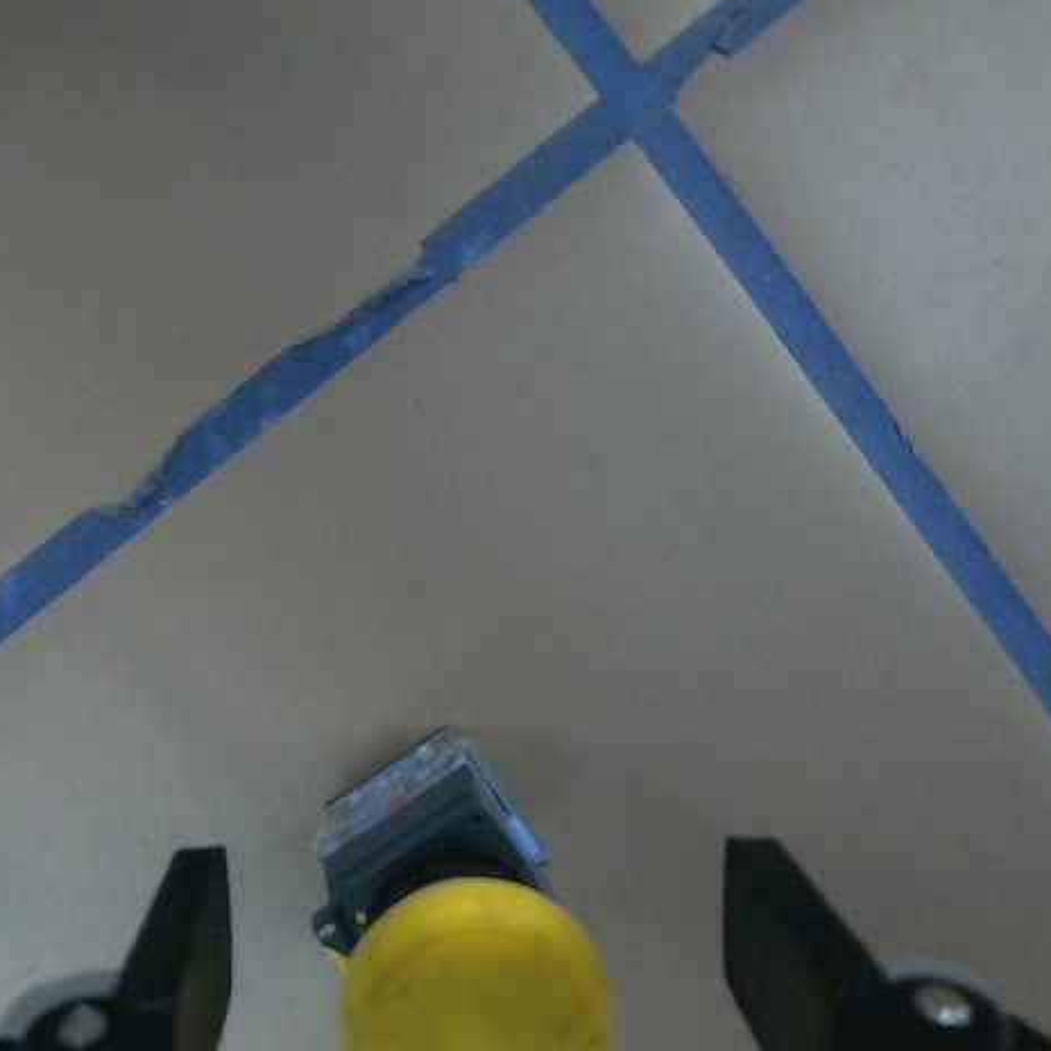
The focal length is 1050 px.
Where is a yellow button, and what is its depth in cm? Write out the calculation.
Position in the image: (476, 966)
Opposite edges: (347, 964), (601, 964)
Size in the image = 601 - 347 = 254 px
True size: about 3.6 cm
Distance from the camera = focal length * true size / size in the image = 1050 * 3.6 / 254 = 14.9 cm
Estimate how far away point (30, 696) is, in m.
0.21
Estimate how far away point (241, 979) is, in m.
0.22
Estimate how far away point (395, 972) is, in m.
0.14
